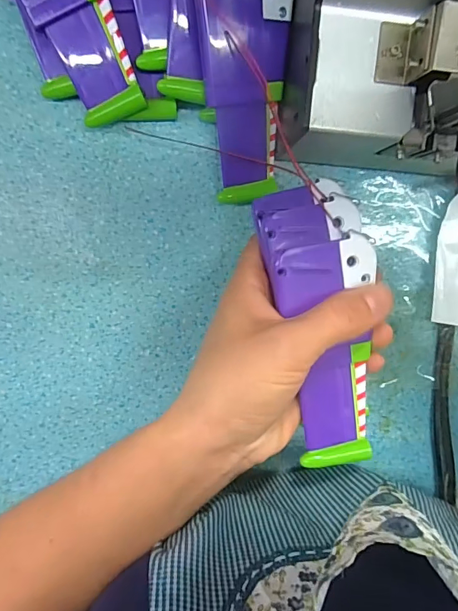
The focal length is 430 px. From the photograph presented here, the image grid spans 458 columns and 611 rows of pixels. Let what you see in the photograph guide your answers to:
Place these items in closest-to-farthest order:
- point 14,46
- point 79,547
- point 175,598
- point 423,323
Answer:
point 175,598 < point 79,547 < point 14,46 < point 423,323

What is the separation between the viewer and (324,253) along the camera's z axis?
208mm

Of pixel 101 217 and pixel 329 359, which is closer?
pixel 329 359

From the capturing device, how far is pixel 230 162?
0.837ft

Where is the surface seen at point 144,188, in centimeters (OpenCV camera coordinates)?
(-5.4, -7.4, 27.1)

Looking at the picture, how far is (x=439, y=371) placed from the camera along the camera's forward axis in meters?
0.302

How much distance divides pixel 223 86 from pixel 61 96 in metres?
0.099

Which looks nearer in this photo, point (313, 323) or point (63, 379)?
point (313, 323)

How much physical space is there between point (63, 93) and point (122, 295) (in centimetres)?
12.5

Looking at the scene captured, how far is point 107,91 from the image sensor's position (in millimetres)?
242

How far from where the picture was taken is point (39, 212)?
0.268 metres

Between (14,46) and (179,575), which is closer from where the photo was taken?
(179,575)

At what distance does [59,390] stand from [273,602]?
0.181 metres

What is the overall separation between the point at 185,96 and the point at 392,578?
0.263m

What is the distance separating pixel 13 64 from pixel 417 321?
11.98 inches

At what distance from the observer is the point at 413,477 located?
31.1 centimetres

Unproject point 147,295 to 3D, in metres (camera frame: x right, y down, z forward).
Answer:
(-0.053, -0.007, 0.280)

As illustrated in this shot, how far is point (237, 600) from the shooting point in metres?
0.188

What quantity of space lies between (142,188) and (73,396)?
146 mm

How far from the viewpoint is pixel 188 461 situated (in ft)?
0.666

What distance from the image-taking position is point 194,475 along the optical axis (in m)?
0.208

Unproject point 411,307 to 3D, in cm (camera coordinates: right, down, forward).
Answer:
(12.6, 0.1, 29.4)

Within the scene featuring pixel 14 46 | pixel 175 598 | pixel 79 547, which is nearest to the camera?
pixel 175 598
